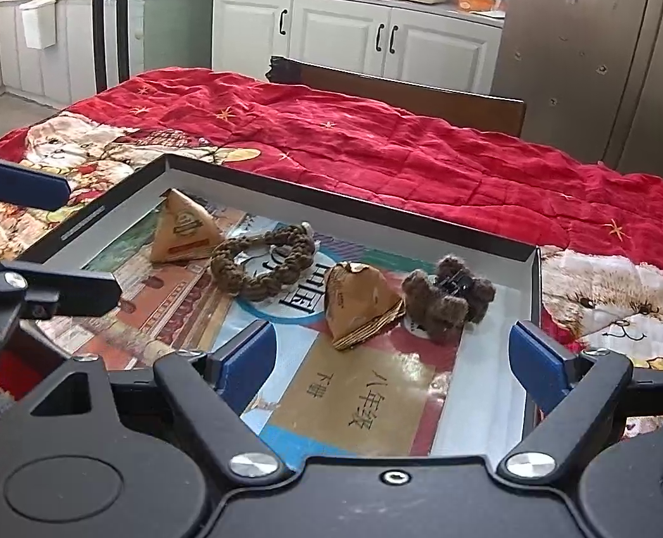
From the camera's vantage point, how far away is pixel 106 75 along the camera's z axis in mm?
1772

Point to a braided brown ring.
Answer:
(261, 260)

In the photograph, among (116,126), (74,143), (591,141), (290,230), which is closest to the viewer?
(290,230)

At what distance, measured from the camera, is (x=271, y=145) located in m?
0.515

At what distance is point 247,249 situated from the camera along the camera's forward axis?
1.081ft

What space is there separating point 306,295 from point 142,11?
206.5cm

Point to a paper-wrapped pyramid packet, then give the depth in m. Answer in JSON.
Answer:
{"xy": [178, 229], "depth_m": 0.318}

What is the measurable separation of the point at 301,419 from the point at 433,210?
9.42 inches

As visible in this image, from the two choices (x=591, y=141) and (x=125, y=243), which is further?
(x=591, y=141)

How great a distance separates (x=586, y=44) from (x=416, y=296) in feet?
3.966

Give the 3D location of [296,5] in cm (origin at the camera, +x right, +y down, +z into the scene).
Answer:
(-17.5, -109.7, 176.6)

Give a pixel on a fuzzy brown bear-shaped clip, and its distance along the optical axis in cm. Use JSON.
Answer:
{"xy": [447, 296], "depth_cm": 27.5}

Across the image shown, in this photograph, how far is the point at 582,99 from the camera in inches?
45.93

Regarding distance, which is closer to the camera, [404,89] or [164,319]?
[164,319]

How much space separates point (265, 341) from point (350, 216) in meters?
0.242

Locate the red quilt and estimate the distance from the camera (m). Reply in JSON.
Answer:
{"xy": [397, 144], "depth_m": 0.531}

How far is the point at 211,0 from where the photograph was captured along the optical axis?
207.3 centimetres

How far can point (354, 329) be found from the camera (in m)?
0.284

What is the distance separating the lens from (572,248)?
383 millimetres

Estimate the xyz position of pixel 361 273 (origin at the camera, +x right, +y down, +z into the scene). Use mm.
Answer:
(17, 3, 271)

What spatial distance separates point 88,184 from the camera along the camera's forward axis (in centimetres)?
42.2
